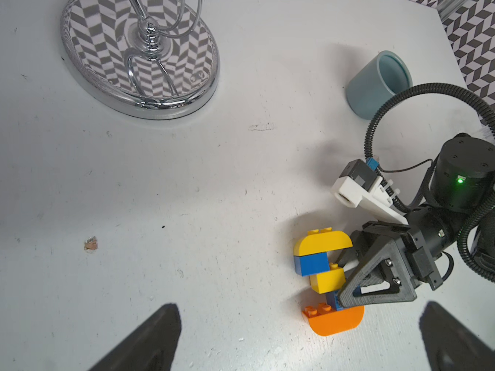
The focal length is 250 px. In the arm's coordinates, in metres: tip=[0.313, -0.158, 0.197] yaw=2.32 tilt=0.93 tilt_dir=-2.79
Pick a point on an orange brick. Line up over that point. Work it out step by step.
Orange brick: at (337, 321)
Going straight down, the gripper lands at: (199, 282)
Error right in the image ≈ 0.141 m
Error up in the image ≈ -0.038 m
Image right, in the arm's axes = (cos(yaw), sin(yaw)) = (cos(2.32), sin(2.32)) = (-0.681, 0.732)
Image up, in the arm's axes = (-sin(yaw), cos(yaw)) = (-0.732, -0.681)
Move = error right × image right + error up × image up = 0.141 × (-0.681, 0.732) + (-0.038) × (-0.732, -0.681) = (-0.068, 0.129) m
Target = tip + move = (0.313, -0.158) + (-0.068, 0.129) = (0.245, -0.029) m
Distance to move = √((-0.068)² + 0.129²) = 0.146 m
Already lined up (within 0.02 m)? 0.146 ≥ 0.02, so no
